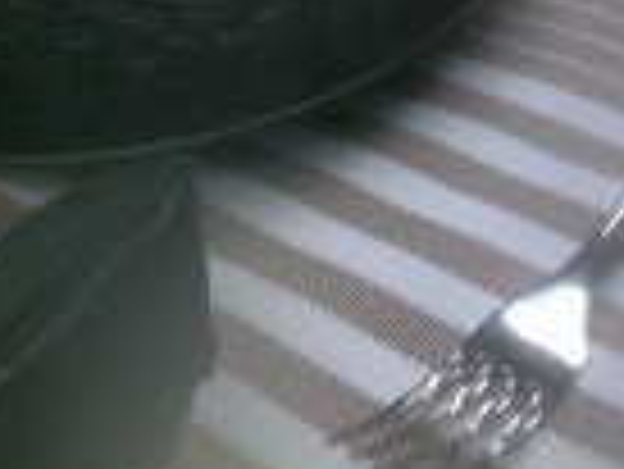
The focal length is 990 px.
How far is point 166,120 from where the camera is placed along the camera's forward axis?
25.4 cm

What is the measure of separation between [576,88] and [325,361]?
10.3 centimetres

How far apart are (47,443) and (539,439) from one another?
0.431ft

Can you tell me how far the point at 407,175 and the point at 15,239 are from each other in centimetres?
17.1

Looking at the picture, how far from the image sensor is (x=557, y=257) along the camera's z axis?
218 millimetres

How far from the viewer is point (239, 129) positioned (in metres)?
0.235

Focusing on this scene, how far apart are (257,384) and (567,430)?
0.208 feet

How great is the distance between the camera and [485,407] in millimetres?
196

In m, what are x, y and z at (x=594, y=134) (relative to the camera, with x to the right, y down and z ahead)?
(0.071, -0.025, 0.243)

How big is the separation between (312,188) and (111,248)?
0.563 ft

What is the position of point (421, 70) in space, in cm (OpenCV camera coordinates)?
(3.0, -4.6, 27.6)

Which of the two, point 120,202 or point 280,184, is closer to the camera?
point 120,202

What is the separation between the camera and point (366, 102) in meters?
0.270

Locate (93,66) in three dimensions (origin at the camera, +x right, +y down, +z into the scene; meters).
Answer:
(-0.058, -0.047, 0.292)

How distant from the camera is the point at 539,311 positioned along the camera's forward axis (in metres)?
0.208

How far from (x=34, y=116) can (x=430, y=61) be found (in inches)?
4.00

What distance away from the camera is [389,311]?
0.714ft

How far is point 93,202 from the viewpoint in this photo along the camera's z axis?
87 mm

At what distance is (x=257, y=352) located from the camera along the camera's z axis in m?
0.218
